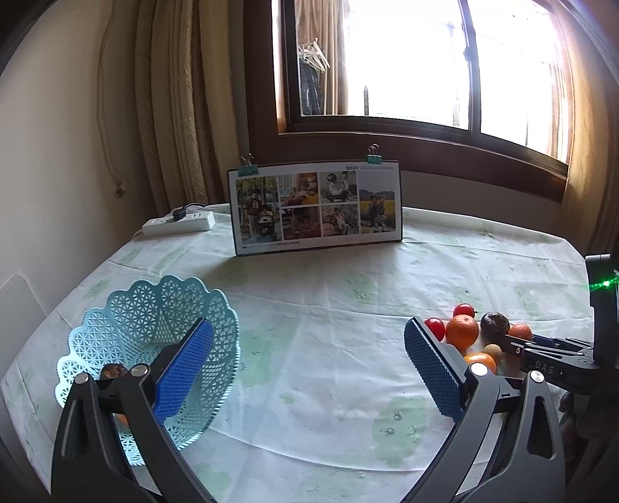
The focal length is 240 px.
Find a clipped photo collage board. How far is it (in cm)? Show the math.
Position in the image: (317, 205)
Edge pixels: (312, 163), (320, 247)
Size in the image = √((320 − 312)² + (247 − 163)²) = 84 px
Physical size ≈ 14.0 cm
Depth = focal length × physical size / size in the image = 240 × 14.0 / 84 = 40.0 cm
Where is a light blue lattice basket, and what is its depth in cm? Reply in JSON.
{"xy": [149, 317], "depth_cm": 23.6}
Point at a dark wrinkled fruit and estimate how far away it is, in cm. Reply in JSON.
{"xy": [493, 325], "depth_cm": 20.1}
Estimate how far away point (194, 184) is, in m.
0.710
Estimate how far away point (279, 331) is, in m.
0.252
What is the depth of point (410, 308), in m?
0.267
